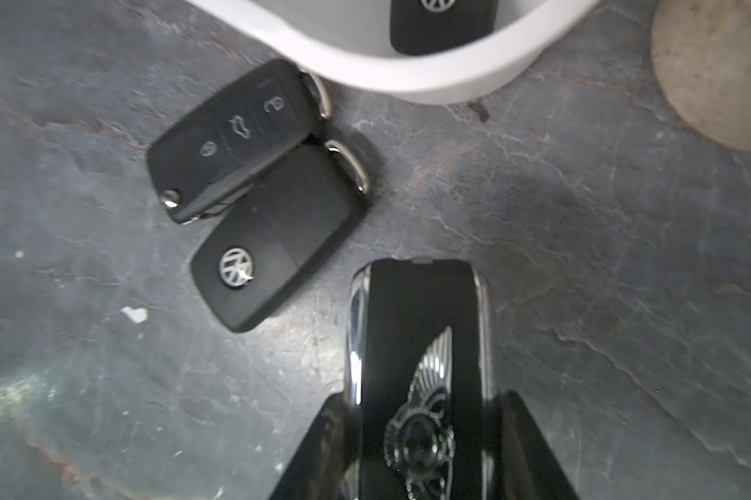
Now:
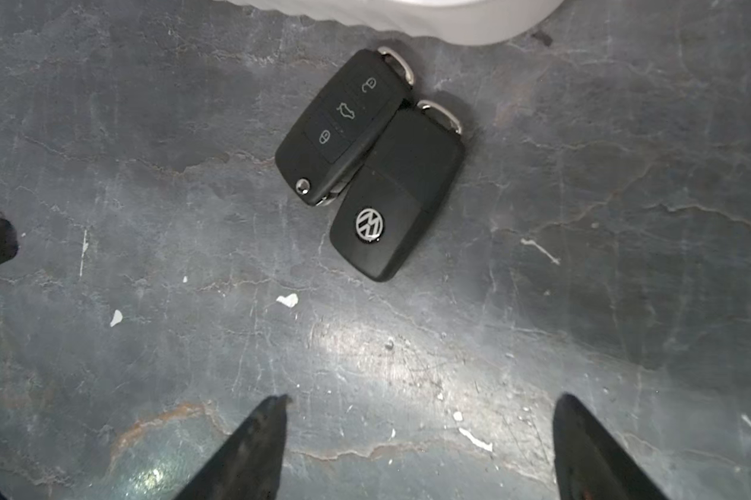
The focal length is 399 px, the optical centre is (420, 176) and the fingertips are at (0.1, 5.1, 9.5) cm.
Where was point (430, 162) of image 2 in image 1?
[318, 217]
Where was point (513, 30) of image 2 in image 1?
[446, 99]
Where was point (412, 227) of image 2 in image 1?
[284, 285]
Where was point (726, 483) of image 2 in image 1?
out of view
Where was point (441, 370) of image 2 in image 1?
[287, 440]
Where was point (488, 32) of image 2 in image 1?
[417, 96]
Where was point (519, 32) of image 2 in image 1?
[454, 102]
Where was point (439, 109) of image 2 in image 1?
[347, 156]
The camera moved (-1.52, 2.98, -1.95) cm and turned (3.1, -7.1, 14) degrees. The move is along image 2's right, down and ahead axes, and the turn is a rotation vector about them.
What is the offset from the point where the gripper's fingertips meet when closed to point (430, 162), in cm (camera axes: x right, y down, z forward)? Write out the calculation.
In image 1: (318, 217)
Lens distortion: small
Without the rotation = (318, 217) rotated by (-3.1, 7.1, -14) degrees = (383, 255)
Disparity in y = 255 - 162 = 93 px
Pixels from centre = 255 - 176 = 79 px
Depth = (focal length * move down - pixels from centre * move ahead) / disparity = (399 * 2.98 - 79 * (-1.95)) / 93 = (1189.02 - (-154.05)) / 93 = 1343.07 / 93 = 14.4 cm
Right of the camera = (x - centre x) * depth / focal length = (430 - 420) * 14.4 / 399 = 0.4 cm
Down from the camera = (y - centre y) * depth / focal length = (162 - 176) * 14.4 / 399 = -0.5 cm
From the fingertips = (right, down, depth) - fingertips = (0.4, -0.5, 14.4) - (0.1, 5.1, 9.5) = (0.3, -5.6, 4.9) cm
Is that point where the fingertips would close? no
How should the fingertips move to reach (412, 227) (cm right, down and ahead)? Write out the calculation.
In image 1: (284, 285)
Lens distortion: small
Without the rotation = (284, 285) rotated by (-3.1, 7.1, -14) degrees = (367, 328)
Disparity in y = 328 - 227 = 101 px
Pixels from centre = 328 - 176 = 152 px
Depth = (focal length * move down - pixels from centre * move ahead) / disparity = (399 * 2.98 - 152 * (-1.95)) / 101 = (1189.02 - (-296.4)) / 101 = 1485.42 / 101 = 14.7 cm
Right of the camera = (x - centre x) * depth / focal length = (412 - 420) * 14.7 / 399 = -0.3 cm
Down from the camera = (y - centre y) * depth / focal length = (227 - 176) * 14.7 / 399 = 1.9 cm
From the fingertips = (right, down, depth) - fingertips = (-0.3, 1.9, 14.7) - (0.1, 5.1, 9.5) = (-0.4, -3.2, 5.2) cm
Is that point where the fingertips would close? no
